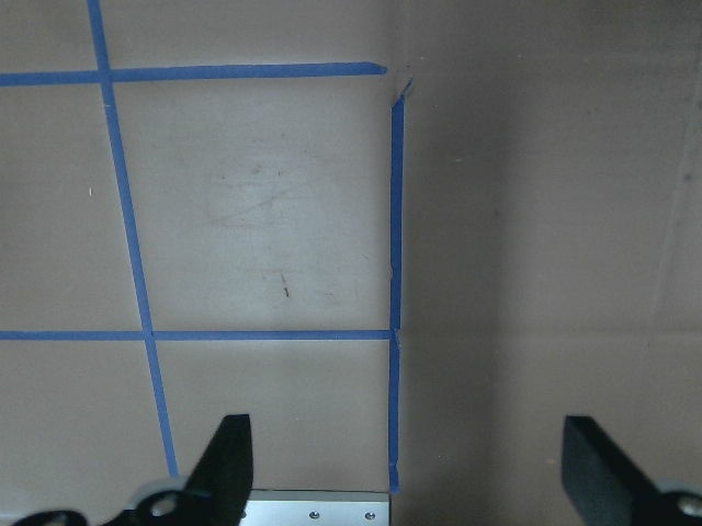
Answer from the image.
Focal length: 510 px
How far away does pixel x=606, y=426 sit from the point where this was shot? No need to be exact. About 20 in.
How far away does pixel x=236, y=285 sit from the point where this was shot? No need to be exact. About 19 in.
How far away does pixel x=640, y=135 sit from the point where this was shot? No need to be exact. About 17 in.
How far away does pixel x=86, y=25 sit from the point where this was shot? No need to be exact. About 16 in.
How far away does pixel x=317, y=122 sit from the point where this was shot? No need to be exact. About 17 in.
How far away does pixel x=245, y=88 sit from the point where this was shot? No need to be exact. About 16 in.
